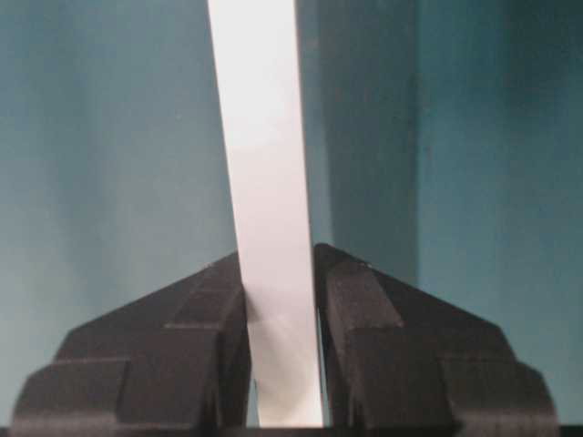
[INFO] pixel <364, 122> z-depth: 210 millimetres
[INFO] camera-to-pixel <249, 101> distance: 107 millimetres
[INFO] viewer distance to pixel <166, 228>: 231 millimetres
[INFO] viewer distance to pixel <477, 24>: 194 millimetres
